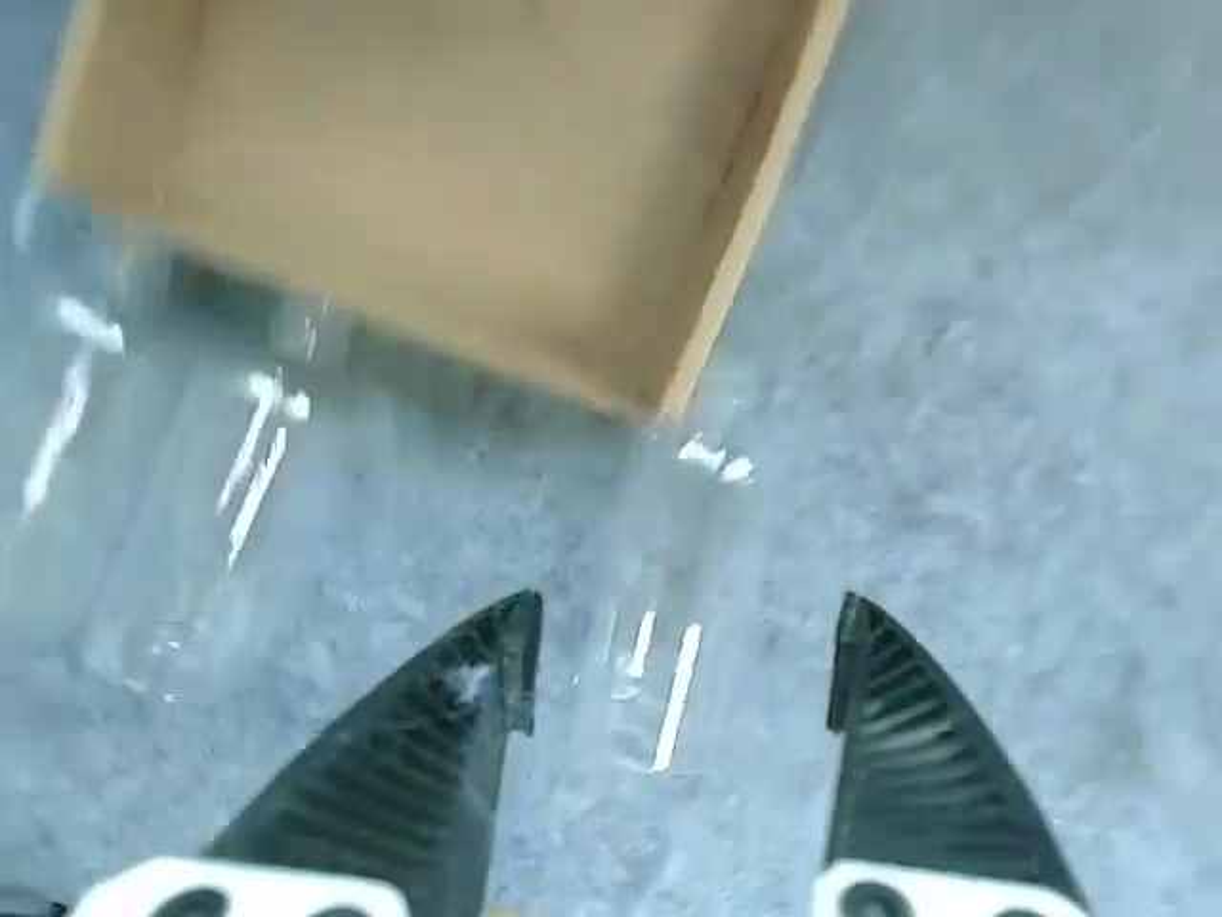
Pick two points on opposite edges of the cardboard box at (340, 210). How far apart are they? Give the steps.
Physical span ≈ 15.2 cm
Edge pixels: (104, 210), (766, 210)
Span in pixels = 766 − 104 = 662 px
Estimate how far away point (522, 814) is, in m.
0.27
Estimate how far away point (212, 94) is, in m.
0.23
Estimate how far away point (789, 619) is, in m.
0.26
